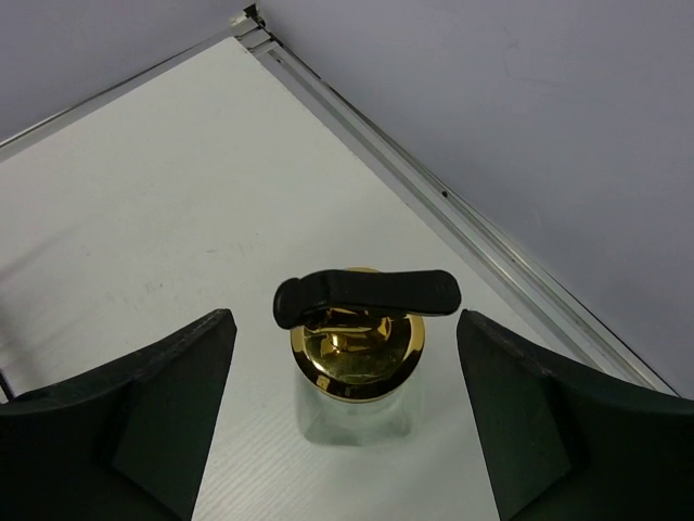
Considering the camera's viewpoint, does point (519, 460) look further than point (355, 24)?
No

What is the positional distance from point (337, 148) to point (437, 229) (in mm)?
136

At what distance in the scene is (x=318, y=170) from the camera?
0.443m

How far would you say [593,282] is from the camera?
0.385 m

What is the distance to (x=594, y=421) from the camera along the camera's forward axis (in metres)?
0.067

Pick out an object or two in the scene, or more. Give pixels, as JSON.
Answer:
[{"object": "clear glass bottle", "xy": [358, 396]}]

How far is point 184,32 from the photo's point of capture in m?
0.528

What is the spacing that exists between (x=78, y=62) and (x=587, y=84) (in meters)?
0.510

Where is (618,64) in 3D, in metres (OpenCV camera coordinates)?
(0.165, -0.117, 0.254)

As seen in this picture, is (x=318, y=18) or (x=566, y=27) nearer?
(x=566, y=27)

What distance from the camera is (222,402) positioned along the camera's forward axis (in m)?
0.352

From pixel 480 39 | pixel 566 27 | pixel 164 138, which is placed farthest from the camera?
pixel 164 138

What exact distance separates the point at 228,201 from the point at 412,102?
213 mm

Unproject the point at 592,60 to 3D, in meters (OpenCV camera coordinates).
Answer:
(0.156, -0.124, 0.265)

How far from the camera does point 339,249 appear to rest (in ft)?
1.332

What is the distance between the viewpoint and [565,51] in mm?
275

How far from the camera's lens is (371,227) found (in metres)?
0.414

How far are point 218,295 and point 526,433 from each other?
33.5 cm
